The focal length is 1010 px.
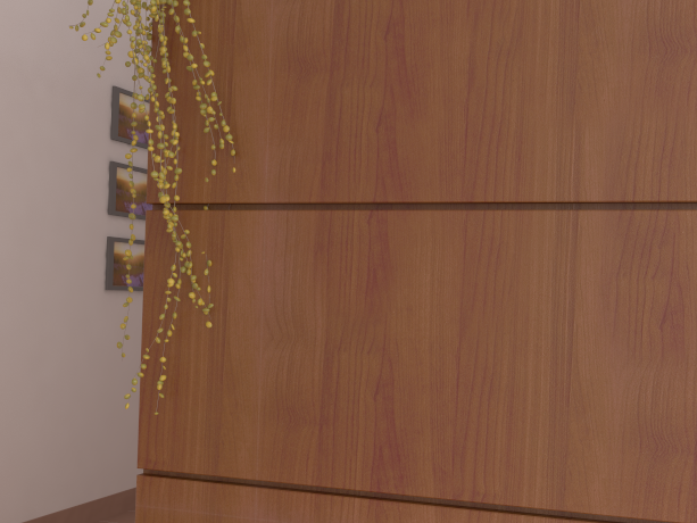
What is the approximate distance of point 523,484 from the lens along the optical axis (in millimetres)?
1314

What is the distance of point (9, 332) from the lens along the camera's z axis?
4049mm

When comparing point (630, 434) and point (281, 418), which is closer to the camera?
point (630, 434)

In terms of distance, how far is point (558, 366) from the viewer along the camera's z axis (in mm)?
1305

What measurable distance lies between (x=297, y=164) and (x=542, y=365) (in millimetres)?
447

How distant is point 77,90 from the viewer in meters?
4.45

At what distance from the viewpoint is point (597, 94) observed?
1302 millimetres

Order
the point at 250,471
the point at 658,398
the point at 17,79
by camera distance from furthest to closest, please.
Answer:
the point at 17,79 → the point at 250,471 → the point at 658,398

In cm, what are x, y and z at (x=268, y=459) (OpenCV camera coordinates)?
(-11, 28, 144)

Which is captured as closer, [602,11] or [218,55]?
[602,11]

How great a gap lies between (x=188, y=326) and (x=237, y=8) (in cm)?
48

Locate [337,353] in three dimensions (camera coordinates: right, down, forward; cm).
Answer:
(-2, 13, 141)

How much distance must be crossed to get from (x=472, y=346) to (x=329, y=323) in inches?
8.2

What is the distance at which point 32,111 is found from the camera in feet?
13.6

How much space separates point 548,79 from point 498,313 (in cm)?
31

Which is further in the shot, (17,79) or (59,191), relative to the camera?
(59,191)

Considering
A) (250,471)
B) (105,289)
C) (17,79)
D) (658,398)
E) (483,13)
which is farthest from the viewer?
(105,289)

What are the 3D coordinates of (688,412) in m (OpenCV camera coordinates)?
(0.42, 0.19, 1.25)

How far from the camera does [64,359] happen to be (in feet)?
14.4

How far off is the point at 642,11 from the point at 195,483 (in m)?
0.90

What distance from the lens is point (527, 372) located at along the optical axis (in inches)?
51.9

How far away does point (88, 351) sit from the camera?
455 centimetres

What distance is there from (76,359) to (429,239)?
340 centimetres
